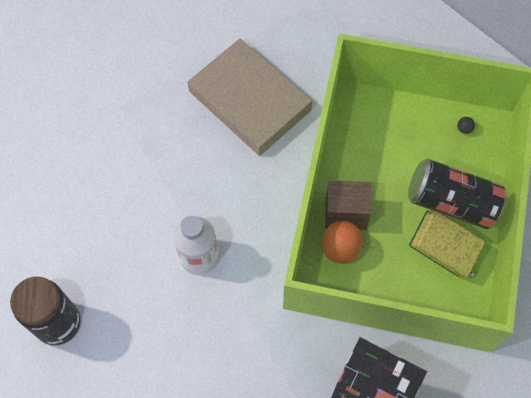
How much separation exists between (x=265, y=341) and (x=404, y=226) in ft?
0.890

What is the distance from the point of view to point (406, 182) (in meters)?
1.264

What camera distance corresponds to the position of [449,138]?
1.292m

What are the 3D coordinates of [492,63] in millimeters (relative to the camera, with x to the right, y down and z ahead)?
(333, -199, 1207)

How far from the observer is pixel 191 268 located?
118.6cm

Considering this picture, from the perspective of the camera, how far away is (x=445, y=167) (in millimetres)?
1132

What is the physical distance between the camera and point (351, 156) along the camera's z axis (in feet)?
4.204

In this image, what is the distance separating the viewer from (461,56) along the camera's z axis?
1212mm

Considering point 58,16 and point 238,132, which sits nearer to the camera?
point 238,132

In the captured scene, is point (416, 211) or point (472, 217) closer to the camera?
point (472, 217)

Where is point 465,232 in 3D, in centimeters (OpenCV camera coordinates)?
(28.6, 4.8, 117.4)

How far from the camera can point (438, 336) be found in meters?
1.147

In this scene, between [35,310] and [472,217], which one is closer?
[35,310]

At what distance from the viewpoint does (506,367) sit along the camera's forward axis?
115.7 centimetres

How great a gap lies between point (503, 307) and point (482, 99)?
0.360 metres

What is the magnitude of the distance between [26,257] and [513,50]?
1.391 metres

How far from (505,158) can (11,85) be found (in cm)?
79.9
